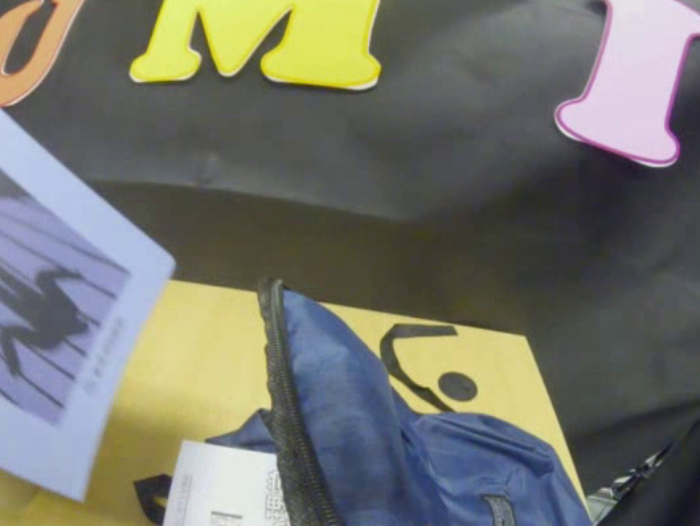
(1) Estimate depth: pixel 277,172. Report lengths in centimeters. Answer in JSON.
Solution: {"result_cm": 57.0}
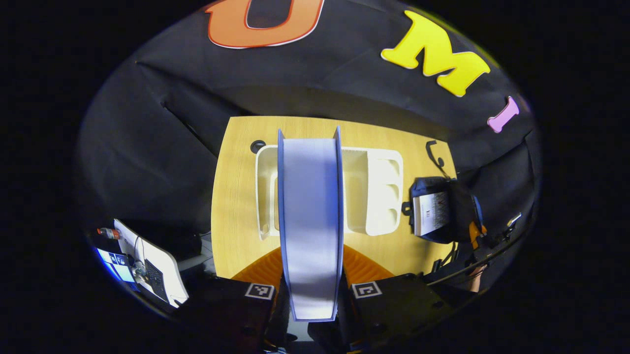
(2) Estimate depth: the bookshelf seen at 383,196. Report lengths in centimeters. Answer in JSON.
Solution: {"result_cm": 32.8}
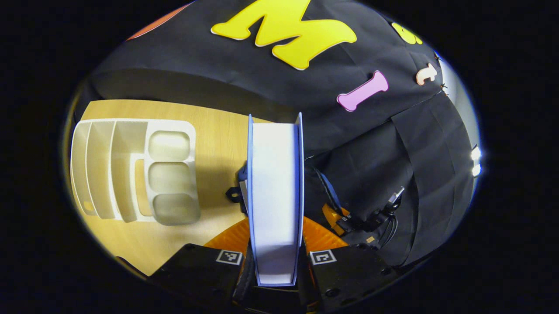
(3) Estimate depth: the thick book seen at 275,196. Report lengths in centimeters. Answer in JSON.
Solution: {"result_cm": 10.1}
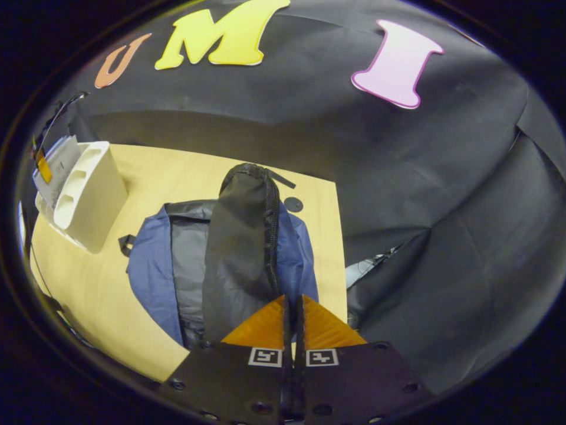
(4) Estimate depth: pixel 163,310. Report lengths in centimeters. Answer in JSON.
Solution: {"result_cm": 26.8}
